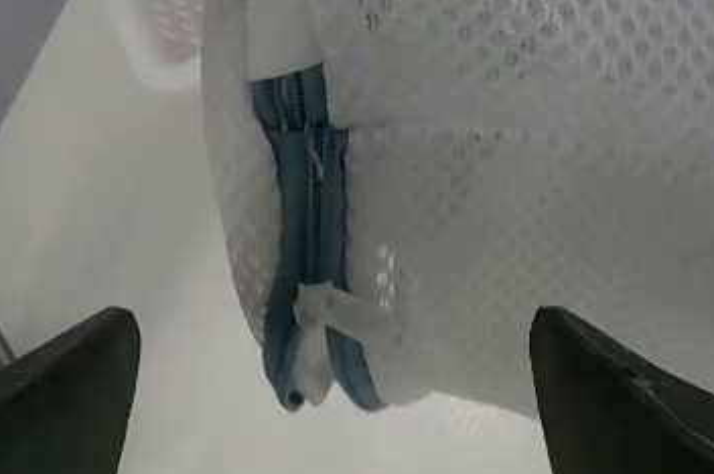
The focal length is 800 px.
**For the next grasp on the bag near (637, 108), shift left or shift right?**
right

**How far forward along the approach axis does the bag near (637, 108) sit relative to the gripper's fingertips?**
approximately 2.3 centimeters

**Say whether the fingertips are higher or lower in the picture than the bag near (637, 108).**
lower

